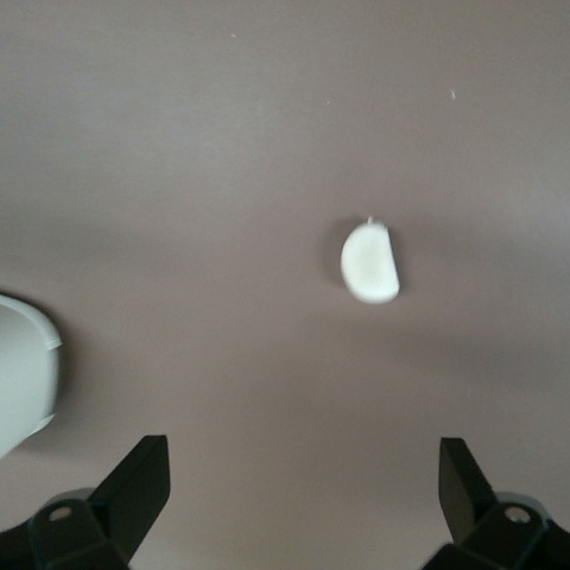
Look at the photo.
how far do the fingers have to go forward to get to the bun 21.0 centimeters.
In the gripper frame, how far must I translate up or down so I'm aligned with the bun? 6.5 centimeters up.
Sideways adjustment for the bun? 4.1 centimeters right.
